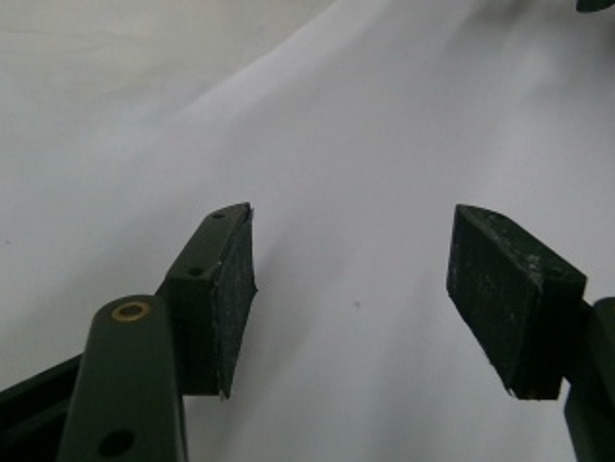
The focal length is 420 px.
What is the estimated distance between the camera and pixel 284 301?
136 mm

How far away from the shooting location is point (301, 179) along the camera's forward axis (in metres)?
0.157

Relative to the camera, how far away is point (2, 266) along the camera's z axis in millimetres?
118

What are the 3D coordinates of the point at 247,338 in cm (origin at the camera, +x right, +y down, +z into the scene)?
(-1.8, 3.3, 12.8)

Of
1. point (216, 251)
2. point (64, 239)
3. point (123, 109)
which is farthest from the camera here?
point (123, 109)

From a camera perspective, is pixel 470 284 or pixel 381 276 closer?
pixel 470 284

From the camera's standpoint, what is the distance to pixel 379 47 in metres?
0.202

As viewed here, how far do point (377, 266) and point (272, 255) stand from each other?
0.038 meters

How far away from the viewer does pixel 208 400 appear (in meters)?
0.118

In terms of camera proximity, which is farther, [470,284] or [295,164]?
[295,164]

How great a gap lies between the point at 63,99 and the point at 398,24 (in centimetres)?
16.0

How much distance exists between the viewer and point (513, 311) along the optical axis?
0.076 m

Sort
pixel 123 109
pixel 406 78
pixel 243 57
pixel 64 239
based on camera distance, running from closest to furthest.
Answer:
pixel 64 239
pixel 123 109
pixel 243 57
pixel 406 78

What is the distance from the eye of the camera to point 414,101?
19.2cm

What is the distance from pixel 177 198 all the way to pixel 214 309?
0.076 metres

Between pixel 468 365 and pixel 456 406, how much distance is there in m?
0.015

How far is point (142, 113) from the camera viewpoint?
0.150 metres

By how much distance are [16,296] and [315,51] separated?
0.148 m

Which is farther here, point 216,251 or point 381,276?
point 381,276

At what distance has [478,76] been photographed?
8.42 inches

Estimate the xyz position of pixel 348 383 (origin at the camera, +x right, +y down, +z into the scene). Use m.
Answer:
(0.013, 0.047, 0.130)

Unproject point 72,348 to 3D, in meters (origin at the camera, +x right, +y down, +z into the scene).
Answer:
(-0.064, 0.032, 0.114)

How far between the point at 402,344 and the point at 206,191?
8.4cm
